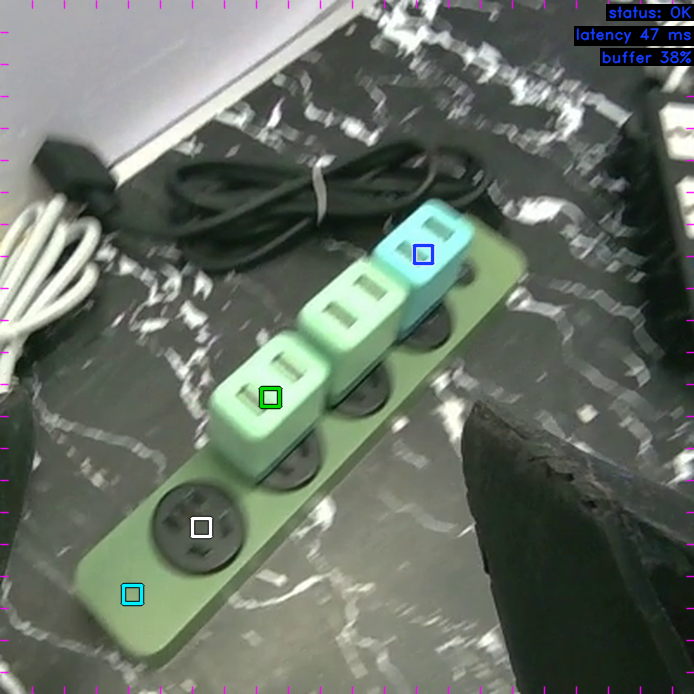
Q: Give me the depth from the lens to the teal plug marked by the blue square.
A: Maybe 297 mm.
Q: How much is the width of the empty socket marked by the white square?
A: Best guess: 35 mm.
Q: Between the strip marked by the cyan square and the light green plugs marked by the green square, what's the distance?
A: It's about 89 mm.
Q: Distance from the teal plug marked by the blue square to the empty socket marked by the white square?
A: Roughly 137 mm in a straight line.
